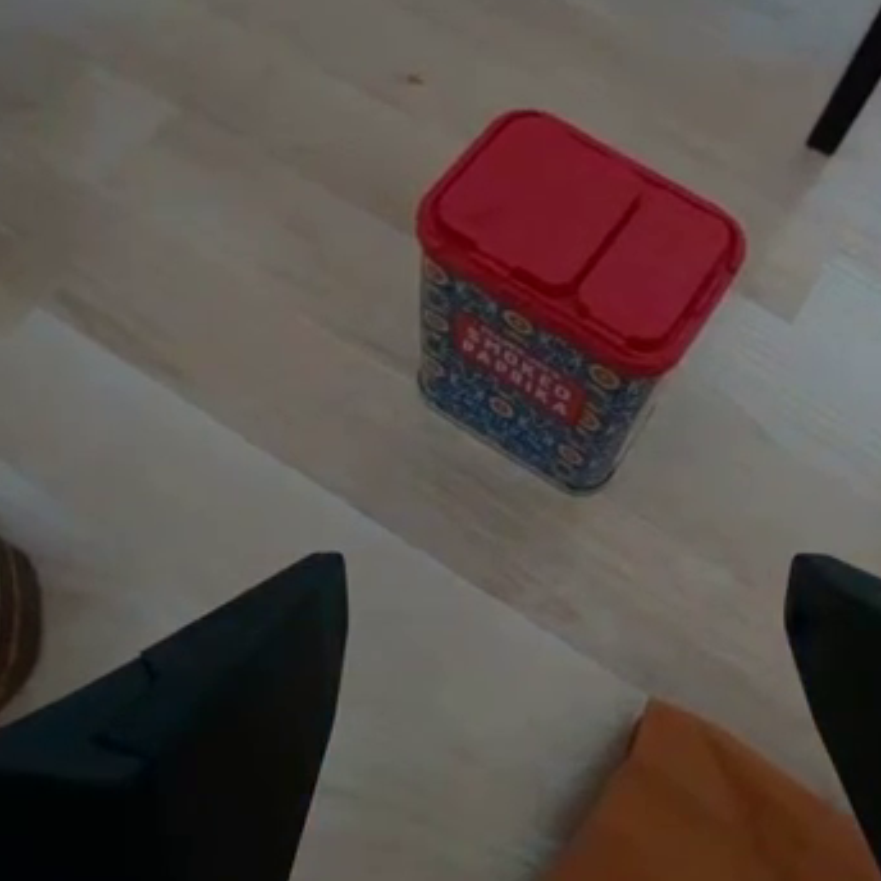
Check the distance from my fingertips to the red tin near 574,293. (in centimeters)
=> roughly 8.7 centimeters
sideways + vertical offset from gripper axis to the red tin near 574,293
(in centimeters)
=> right 0.7 centimeters; up 2.2 centimeters
